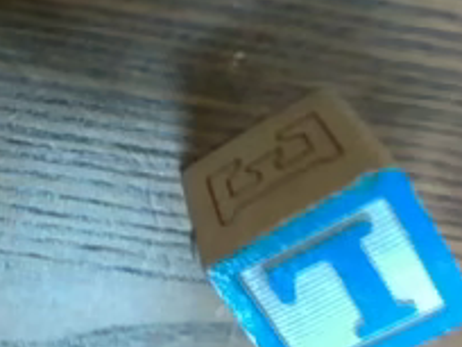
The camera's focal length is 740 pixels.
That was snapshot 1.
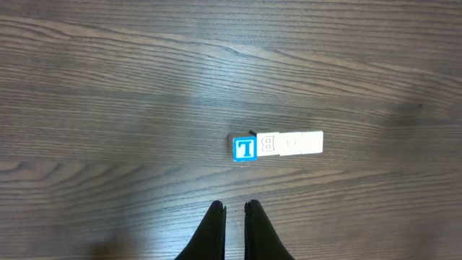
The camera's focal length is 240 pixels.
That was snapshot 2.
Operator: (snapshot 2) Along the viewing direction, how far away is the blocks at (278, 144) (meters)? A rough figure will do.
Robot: 0.30 meters
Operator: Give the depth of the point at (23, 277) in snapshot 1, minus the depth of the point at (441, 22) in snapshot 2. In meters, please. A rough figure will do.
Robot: -0.22 meters
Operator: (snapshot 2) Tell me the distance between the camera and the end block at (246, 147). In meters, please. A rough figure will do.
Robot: 0.29 meters
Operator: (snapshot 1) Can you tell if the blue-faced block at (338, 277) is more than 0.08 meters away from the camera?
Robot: yes
